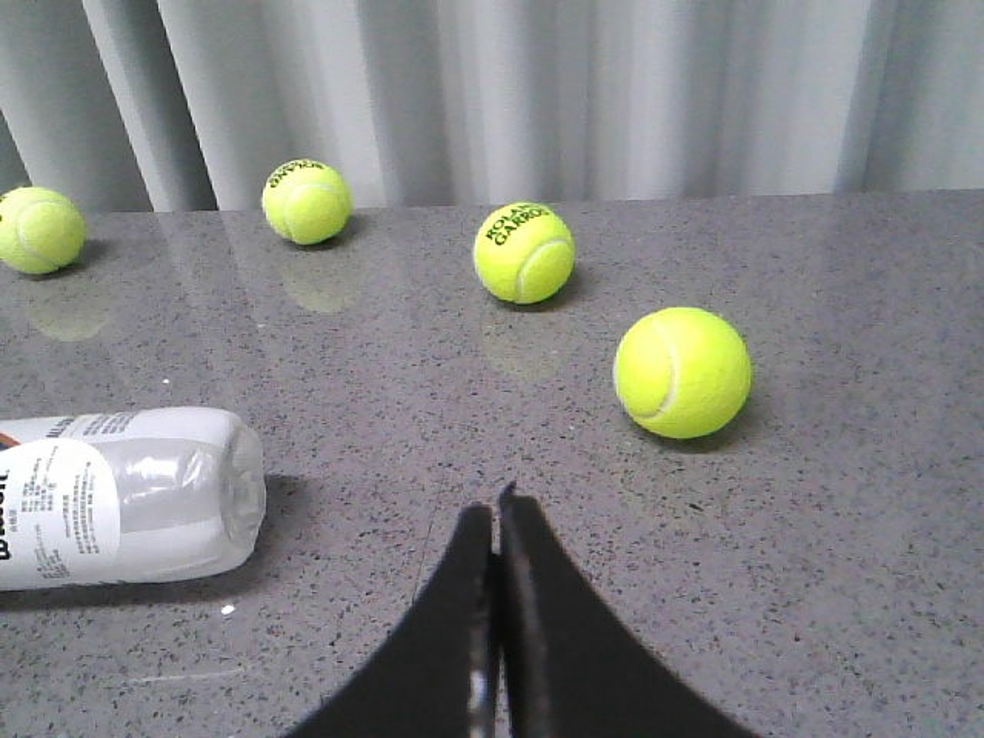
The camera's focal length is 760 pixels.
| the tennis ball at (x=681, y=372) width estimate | 6.5 centimeters |
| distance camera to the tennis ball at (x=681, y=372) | 35.7 centimeters |
